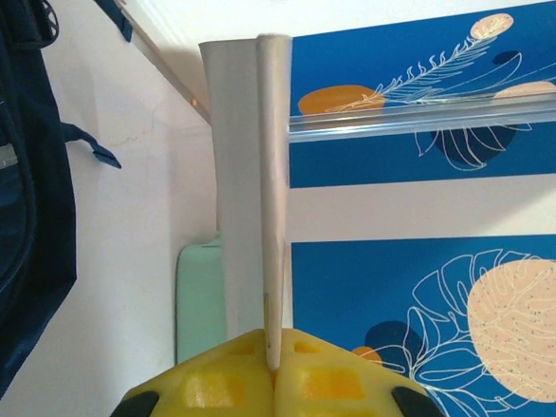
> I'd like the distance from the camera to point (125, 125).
about 16.1 in
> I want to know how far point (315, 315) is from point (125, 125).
about 19.7 in
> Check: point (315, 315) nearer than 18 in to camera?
no
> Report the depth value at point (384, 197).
about 29.0 in
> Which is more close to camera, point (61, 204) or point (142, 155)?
point (61, 204)
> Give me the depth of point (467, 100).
about 27.1 in
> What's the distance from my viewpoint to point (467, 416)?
about 25.5 in
